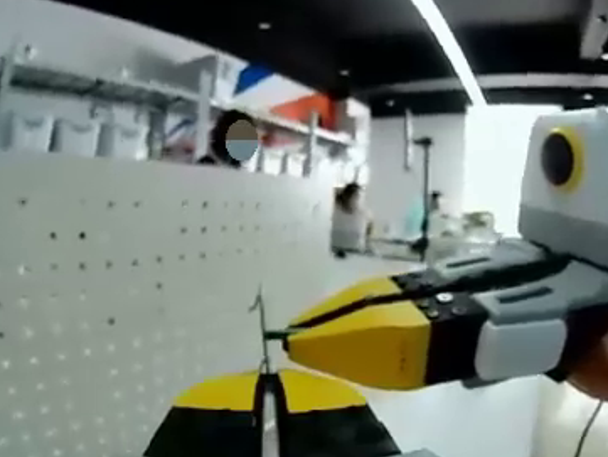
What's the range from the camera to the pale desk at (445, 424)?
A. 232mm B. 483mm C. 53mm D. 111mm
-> B.
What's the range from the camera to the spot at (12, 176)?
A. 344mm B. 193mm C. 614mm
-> B.
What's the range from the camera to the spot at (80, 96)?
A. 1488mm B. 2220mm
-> B.
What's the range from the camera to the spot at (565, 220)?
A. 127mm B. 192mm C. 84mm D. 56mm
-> A.
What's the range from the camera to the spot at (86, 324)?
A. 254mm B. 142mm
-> A.
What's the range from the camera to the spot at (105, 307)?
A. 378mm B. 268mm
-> B.
